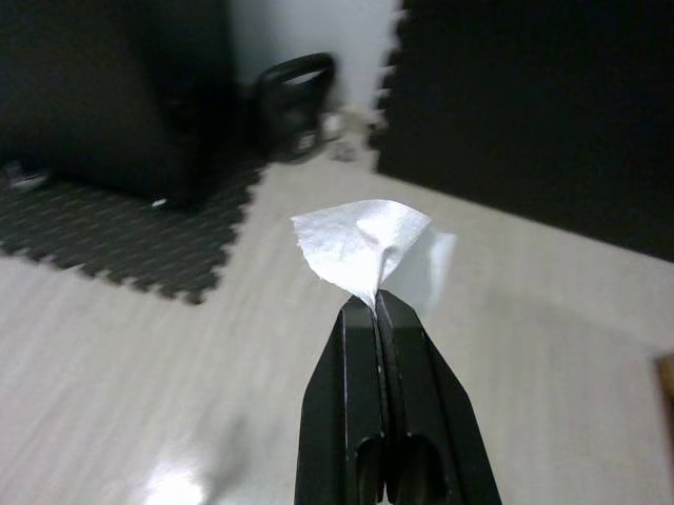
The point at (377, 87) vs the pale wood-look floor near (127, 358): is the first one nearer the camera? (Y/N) N
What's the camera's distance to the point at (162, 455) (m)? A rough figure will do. 0.68 m
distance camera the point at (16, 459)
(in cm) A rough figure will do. 66 cm
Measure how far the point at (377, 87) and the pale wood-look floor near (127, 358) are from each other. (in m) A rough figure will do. 0.74 m
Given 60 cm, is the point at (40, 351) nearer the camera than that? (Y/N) N
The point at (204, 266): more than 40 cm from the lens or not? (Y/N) Y
